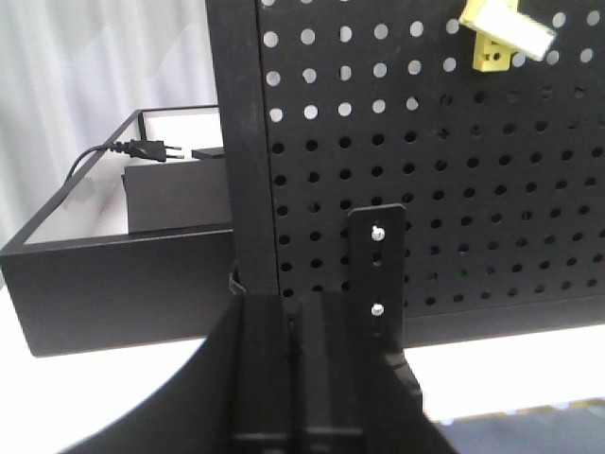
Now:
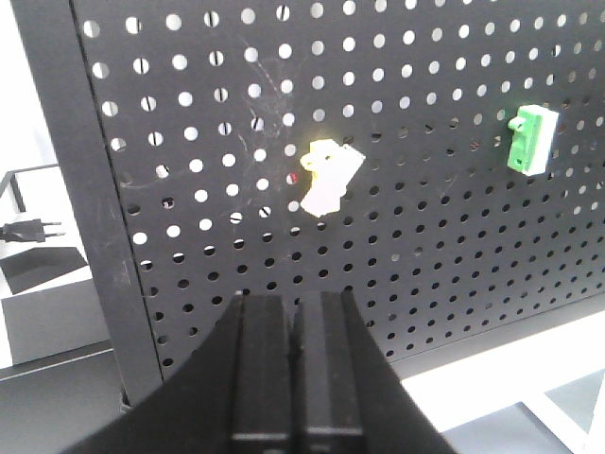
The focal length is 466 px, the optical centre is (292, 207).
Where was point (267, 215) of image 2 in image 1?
[417, 72]
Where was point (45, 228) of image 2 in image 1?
[167, 150]
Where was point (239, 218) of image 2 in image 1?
[383, 70]
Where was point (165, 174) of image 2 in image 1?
[309, 0]
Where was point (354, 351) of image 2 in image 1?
on the gripper
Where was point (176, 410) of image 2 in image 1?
on the gripper
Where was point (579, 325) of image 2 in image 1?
out of view
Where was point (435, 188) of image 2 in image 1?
out of view
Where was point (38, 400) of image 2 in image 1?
[147, 273]
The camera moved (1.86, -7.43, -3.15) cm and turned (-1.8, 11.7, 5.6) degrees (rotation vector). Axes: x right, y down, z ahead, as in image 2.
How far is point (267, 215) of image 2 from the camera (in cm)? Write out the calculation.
In image 1: (417, 72)
Lens distortion: small
Corrected for the turn = (417, 72) rotated by (1.8, -11.7, -5.6) degrees = (306, 53)
Shift in y = 53 − 215 = -162 px
Pixels from centre = 53 − 207 = -154 px
Depth = (focal length × move down − pixels from centre × move ahead) ÷ shift = (466 × (-7.43) − (-154) × (-3.15)) ÷ (-162) = (-3462.38 − 485.1) ÷ (-162) = -3947.48 ÷ (-162) = 24.4 cm
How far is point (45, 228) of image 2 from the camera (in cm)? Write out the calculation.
In image 1: (167, 150)
Lens distortion: small
Corrected for the turn = (167, 150) rotated by (1.8, -11.7, -5.6) degrees = (50, 148)
Shift in y = 148 − 228 = -80 px
Pixels from centre = 148 − 207 = -59 px
Depth = (focal length × move down − pixels from centre × move ahead) ÷ shift = (466 × (-7.43) − (-59) × (-3.15)) ÷ (-80) = (-3462.38 − 185.85) ÷ (-80) = -3648.23 ÷ (-80) = 45.6 cm
